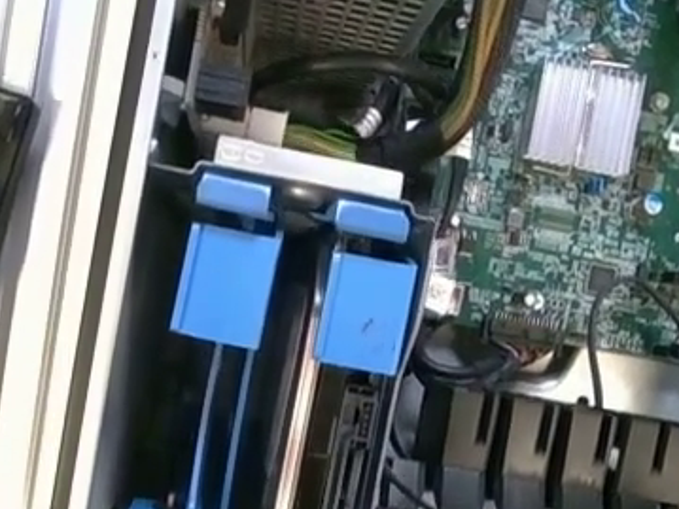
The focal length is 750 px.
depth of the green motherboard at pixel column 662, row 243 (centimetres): 33.5
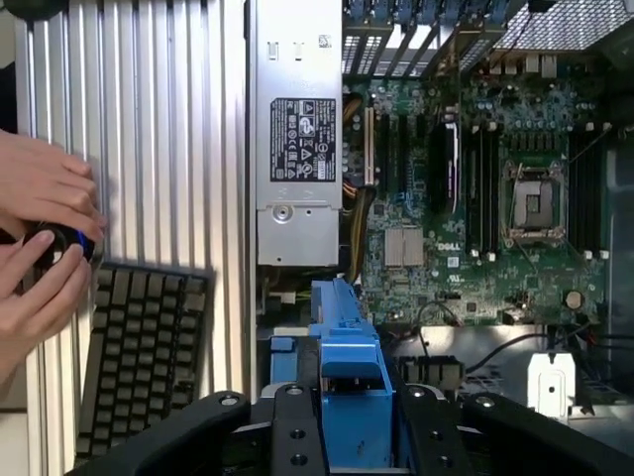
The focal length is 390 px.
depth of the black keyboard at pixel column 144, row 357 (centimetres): 43.5
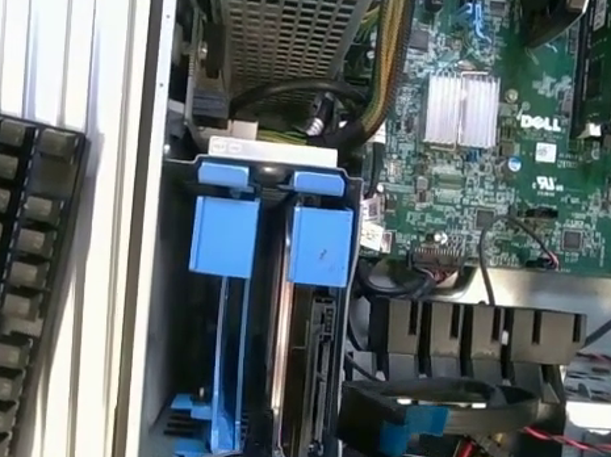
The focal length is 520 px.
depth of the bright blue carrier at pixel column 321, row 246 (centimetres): 18.1
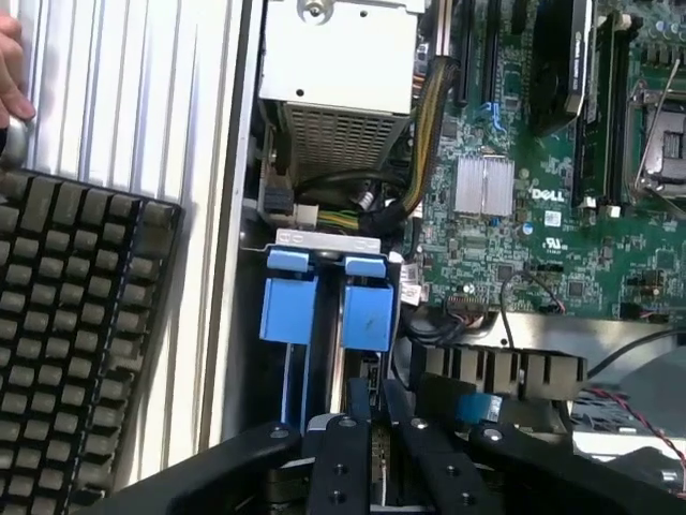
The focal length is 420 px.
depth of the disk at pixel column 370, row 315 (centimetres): 18.0
